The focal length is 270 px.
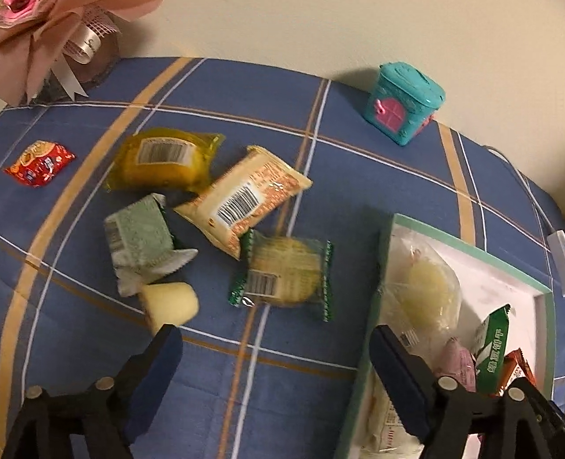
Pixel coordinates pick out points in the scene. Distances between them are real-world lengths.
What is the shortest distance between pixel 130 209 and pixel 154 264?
0.055 metres

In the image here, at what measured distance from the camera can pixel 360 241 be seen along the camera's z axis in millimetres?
238

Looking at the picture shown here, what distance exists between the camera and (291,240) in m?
0.206

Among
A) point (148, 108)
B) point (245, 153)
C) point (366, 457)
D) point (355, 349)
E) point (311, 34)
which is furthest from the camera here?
point (311, 34)

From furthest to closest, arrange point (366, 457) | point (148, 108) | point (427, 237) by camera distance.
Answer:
point (148, 108) → point (427, 237) → point (366, 457)

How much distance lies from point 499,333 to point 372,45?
1.270 feet

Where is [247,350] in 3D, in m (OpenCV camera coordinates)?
(-0.025, 0.088, 0.181)

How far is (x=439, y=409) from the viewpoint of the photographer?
5.7 centimetres

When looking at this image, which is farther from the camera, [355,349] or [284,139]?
[284,139]

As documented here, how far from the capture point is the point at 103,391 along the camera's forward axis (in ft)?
0.184

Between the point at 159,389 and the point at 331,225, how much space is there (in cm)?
19.8

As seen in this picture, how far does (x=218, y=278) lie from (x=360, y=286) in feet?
0.385

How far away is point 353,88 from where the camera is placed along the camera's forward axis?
372mm

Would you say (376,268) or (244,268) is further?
(376,268)

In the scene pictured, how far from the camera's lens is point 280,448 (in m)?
0.148

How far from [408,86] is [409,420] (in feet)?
1.027

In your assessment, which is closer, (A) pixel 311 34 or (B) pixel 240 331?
(B) pixel 240 331

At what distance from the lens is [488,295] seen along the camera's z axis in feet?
0.762

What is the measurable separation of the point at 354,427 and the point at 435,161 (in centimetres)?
32.8

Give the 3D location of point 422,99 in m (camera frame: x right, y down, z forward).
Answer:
(0.159, -0.151, 0.253)

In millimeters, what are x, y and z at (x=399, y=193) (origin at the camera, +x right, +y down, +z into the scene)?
(127, -41, 274)

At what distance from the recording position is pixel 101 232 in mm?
206

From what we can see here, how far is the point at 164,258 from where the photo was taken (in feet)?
0.599
